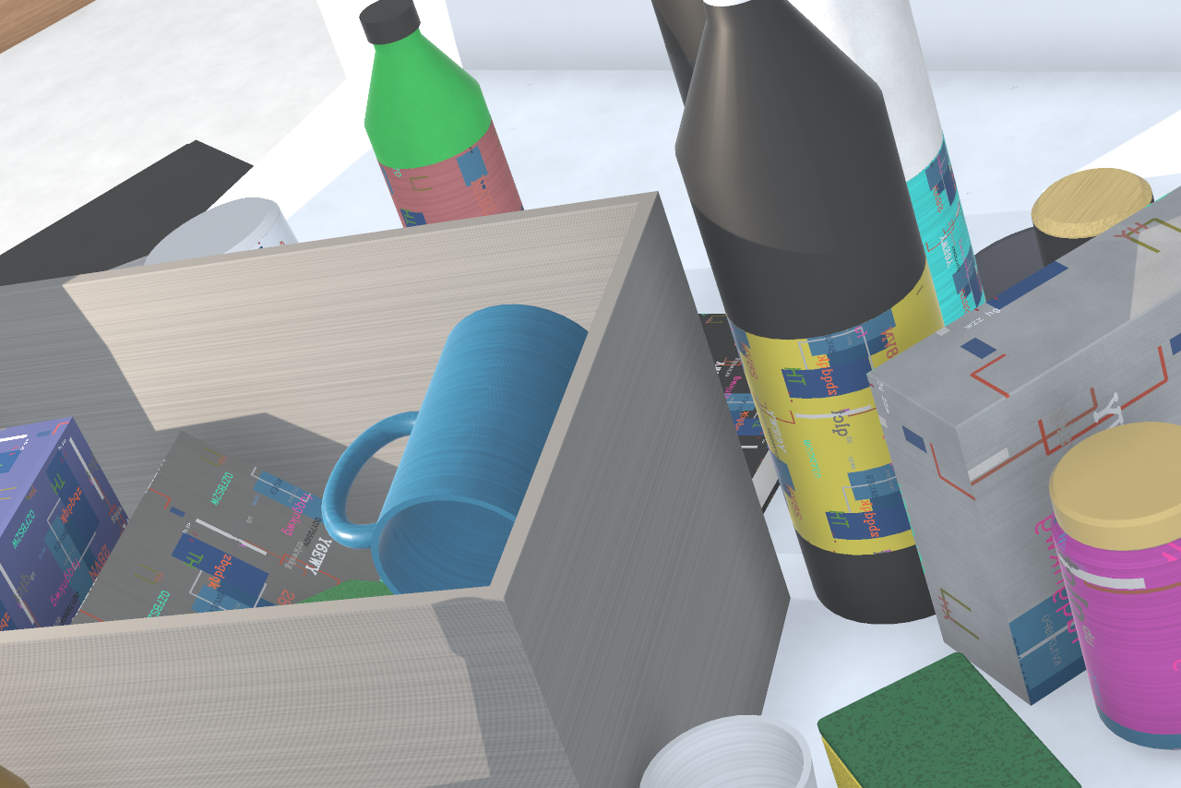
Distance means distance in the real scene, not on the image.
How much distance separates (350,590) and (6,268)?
1.29 m

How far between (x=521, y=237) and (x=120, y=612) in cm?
22.8

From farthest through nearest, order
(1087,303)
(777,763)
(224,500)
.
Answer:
1. (224,500)
2. (1087,303)
3. (777,763)

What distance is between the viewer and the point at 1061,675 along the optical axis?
110.0 cm

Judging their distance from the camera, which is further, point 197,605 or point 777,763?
point 197,605

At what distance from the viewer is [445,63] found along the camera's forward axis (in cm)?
141.0

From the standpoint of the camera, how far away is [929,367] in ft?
3.48

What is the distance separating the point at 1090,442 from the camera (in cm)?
103.5

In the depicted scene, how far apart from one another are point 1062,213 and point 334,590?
13.93 inches

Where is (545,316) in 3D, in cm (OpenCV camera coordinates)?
(-1.8, -3.2, 107.6)

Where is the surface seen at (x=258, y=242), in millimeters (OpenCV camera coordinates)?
(-178, -82, 1421)

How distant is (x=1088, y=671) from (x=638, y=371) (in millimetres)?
217

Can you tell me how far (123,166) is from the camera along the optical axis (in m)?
3.60

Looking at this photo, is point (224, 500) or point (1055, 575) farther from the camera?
point (224, 500)

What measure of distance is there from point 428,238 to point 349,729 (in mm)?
259

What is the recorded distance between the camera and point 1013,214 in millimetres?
1423

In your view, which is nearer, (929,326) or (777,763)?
(777,763)

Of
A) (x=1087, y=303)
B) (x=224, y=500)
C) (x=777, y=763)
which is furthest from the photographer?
(x=224, y=500)

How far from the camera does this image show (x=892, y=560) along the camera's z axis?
3.769 feet

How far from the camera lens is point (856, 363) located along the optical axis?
3.590 feet

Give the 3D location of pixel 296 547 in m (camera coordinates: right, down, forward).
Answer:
(-0.129, 0.067, 1.159)

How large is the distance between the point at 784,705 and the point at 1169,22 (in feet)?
1.76

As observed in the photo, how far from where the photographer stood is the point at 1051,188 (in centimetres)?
117.0
